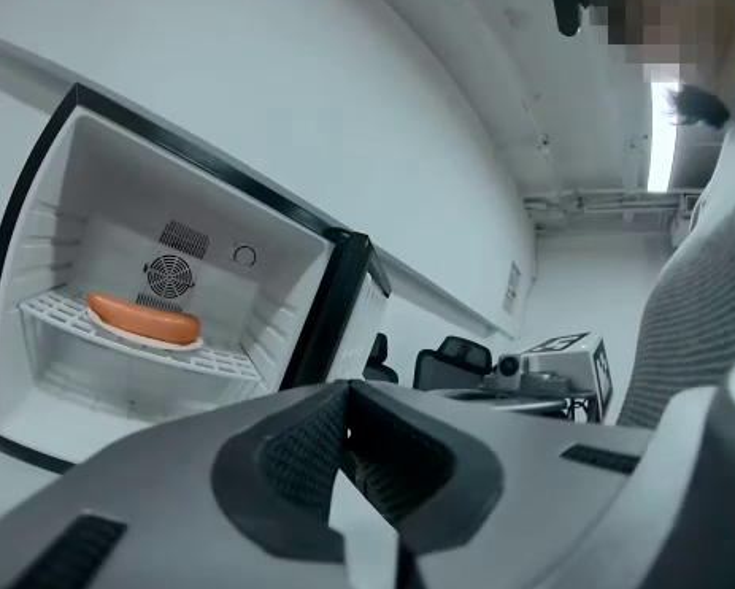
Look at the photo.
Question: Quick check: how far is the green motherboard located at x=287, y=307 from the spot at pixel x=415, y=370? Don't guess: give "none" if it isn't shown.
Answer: none

